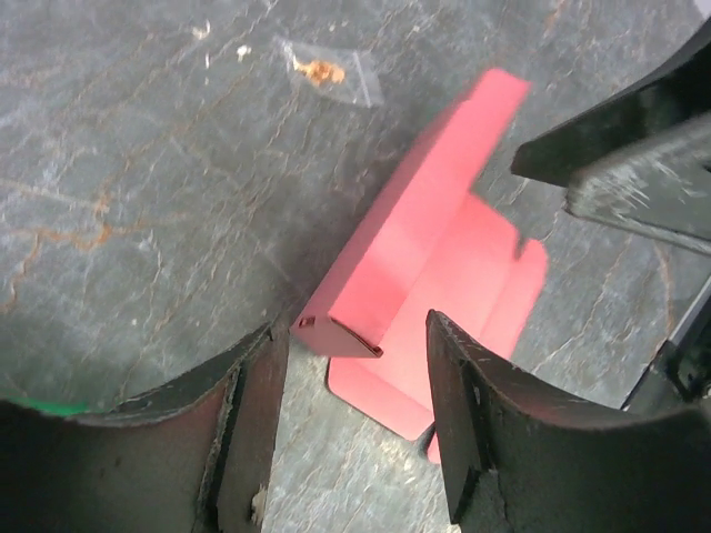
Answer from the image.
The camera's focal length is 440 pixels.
Let me know whether pixel (563, 90) is farther from the camera than 900 millimeters. Write 1 for yes and 0 for no.
Answer:
0
how much farther is pixel (658, 111) compared to pixel (456, 400)
Answer in mm. A rough figure will do.
Answer:
80
Which has the larger distance to the camera, pixel (566, 232) or pixel (153, 222)?
Answer:
pixel (566, 232)
I'd like the distance from the camera to pixel (356, 130). Answer in mm. A rough figure will do.
Answer:
278
Range to pixel (256, 41) (mm)? A rough figure will do.
Answer:
262
Next, the distance between pixel (456, 400) and pixel (356, 130). Answer in mm. A rough figure will do.
Answer:
214
Give the 3D distance separating pixel (566, 232) and pixel (658, 111). Answer in mm. A rough figure will do.
Answer:
162
